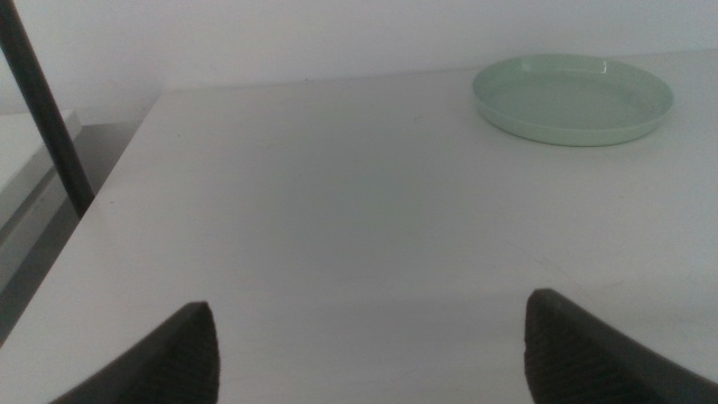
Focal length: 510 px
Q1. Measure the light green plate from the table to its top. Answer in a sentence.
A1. In this pose, the height of the light green plate is 0.019 m.

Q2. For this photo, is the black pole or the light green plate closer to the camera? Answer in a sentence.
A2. Of the two, the black pole and the light green plate, the one nearest the camera is the black pole.

